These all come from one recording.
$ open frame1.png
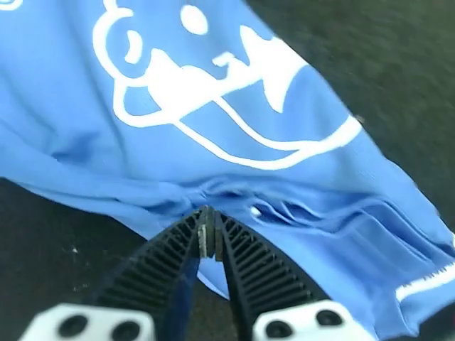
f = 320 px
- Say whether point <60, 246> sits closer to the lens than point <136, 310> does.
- no
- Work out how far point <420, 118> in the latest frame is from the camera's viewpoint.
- 160 millimetres
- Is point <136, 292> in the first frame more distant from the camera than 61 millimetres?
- yes
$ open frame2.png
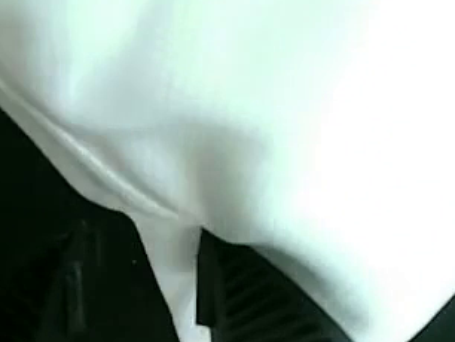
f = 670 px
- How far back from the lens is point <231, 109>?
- 113 millimetres
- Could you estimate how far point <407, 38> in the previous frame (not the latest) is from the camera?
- 147 millimetres
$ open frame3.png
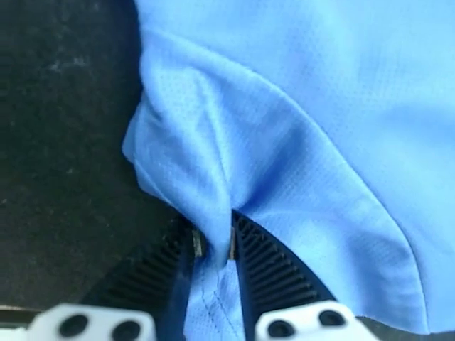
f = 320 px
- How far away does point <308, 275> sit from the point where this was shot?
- 90 millimetres
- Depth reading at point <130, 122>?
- 101 millimetres
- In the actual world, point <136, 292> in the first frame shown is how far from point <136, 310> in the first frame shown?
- 6 millimetres
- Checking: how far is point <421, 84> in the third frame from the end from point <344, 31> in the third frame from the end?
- 46 millimetres
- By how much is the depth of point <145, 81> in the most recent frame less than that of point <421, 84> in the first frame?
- 63 millimetres
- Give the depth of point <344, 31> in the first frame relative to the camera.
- 146 millimetres
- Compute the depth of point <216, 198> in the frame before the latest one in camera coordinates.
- 122 millimetres
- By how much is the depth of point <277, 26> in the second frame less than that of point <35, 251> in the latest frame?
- 26 millimetres
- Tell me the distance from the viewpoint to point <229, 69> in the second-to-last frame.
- 110 millimetres
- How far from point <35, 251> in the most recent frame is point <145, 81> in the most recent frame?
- 93 millimetres
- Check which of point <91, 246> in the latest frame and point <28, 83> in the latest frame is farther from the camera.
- point <91, 246> in the latest frame
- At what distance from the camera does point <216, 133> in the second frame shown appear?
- 116 millimetres
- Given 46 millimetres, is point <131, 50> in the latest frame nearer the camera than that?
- no
